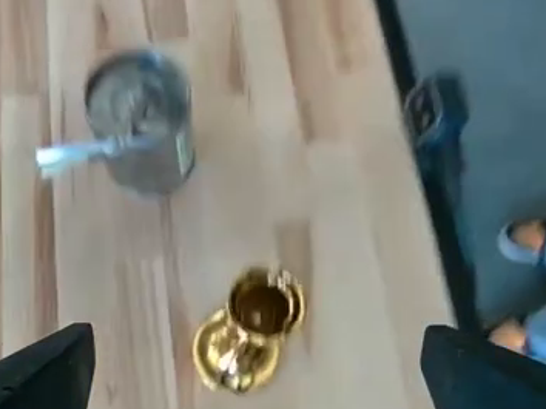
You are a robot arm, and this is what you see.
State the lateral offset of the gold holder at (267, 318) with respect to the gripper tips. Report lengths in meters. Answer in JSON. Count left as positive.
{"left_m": -0.012}
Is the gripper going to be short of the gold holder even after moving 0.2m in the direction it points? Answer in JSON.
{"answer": false}
